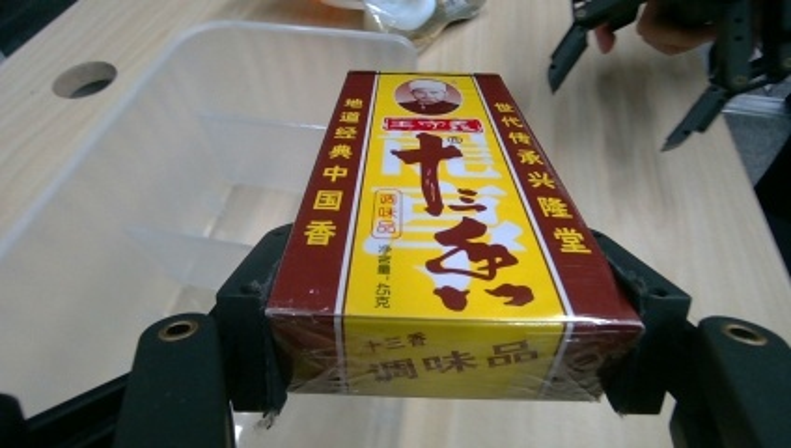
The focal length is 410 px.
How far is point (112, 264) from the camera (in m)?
0.187
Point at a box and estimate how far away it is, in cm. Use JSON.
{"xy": [446, 297], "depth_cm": 6.9}
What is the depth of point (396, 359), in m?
0.070
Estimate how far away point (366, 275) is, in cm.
7.2
